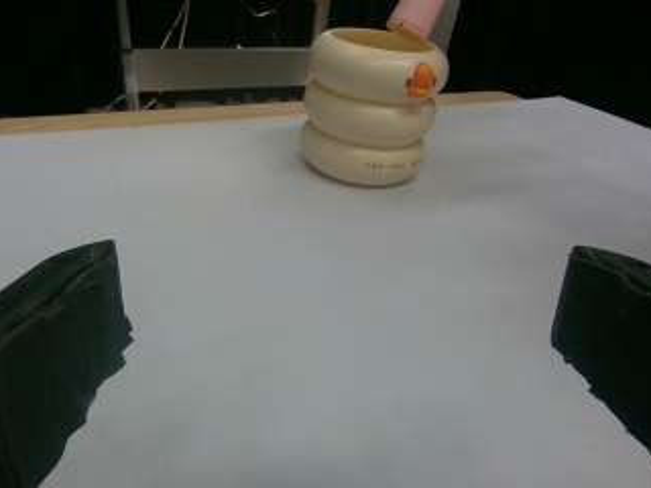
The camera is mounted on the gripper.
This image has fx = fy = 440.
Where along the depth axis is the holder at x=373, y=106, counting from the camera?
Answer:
31 centimetres
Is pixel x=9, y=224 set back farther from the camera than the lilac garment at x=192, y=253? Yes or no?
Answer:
I can't tell, because I don't see any lilac garment.
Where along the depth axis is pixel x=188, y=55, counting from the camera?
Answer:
165 centimetres
